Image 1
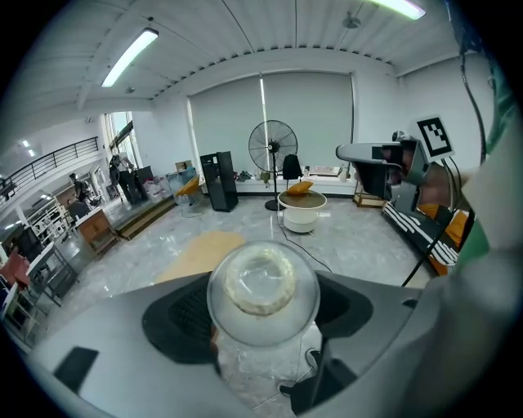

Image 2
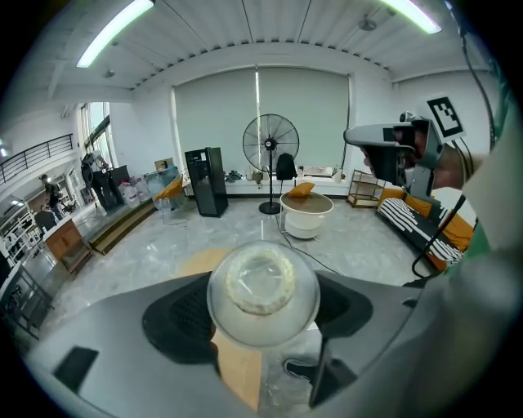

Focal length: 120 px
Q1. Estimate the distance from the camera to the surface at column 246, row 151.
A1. I'd estimate 5.7 ft.

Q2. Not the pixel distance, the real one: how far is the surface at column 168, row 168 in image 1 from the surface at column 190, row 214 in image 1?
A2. Straight line: 6.2 ft.

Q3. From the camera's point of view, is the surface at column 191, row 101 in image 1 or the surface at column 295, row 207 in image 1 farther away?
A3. The surface at column 191, row 101 in image 1 is the farther one.

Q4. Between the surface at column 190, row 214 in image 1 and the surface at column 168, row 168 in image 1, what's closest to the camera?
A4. The nearer one is the surface at column 190, row 214 in image 1.

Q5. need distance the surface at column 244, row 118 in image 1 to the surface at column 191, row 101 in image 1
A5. Approximately 5.0 ft.

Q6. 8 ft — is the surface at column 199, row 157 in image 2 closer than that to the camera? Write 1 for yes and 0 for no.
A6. 1

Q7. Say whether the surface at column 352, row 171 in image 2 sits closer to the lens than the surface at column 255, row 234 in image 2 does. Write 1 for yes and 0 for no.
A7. 0

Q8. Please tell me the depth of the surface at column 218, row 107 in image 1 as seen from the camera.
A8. Close to 7.4 ft.

